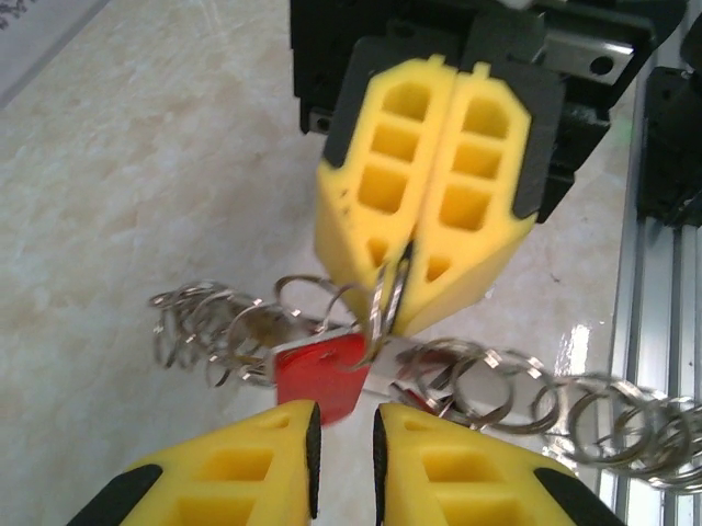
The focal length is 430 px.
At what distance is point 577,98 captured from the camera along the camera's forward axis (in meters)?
0.131

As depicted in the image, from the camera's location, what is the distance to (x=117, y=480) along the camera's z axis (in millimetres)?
61

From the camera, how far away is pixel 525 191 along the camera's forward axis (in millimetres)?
96

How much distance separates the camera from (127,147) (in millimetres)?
479

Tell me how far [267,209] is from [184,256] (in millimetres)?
90

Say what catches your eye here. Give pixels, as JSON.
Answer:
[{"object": "keyring", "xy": [494, 384]}]

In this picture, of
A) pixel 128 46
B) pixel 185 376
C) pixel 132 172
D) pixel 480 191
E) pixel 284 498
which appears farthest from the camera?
pixel 128 46

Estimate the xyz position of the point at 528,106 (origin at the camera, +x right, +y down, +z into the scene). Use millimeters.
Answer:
(43, -37, 100)

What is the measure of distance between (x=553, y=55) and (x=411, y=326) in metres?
0.090

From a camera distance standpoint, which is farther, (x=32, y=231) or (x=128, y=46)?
(x=128, y=46)

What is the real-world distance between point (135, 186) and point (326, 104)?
36.9cm

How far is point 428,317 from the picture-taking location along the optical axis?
99mm

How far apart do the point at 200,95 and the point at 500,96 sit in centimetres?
48.7

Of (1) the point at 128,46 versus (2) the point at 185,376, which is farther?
(1) the point at 128,46

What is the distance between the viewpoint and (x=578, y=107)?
0.131 meters

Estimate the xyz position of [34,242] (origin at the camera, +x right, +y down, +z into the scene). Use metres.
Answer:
(-0.309, -0.024, 0.426)

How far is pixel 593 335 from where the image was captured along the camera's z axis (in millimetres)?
342

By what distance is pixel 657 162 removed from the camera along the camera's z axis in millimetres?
405
